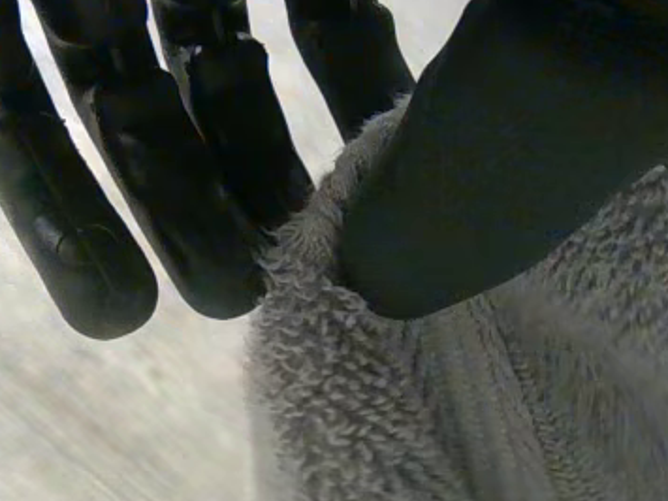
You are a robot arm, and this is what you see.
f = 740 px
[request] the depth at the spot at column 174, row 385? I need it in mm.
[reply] 758 mm
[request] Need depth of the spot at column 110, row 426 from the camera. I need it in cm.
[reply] 71.3 cm
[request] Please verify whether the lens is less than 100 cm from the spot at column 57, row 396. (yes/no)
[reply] yes
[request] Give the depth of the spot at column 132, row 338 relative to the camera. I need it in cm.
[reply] 76.1 cm
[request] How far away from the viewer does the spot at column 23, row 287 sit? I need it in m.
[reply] 0.736 m
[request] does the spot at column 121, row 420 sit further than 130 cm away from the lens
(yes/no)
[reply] no
